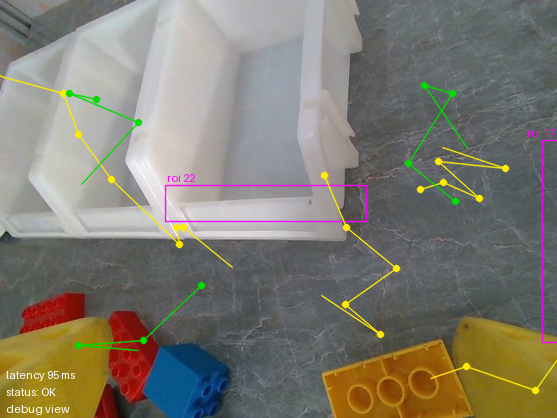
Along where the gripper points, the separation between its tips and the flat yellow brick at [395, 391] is 40 millimetres.
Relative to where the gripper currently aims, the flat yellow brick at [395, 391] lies 55 millimetres right and 81 millimetres down.
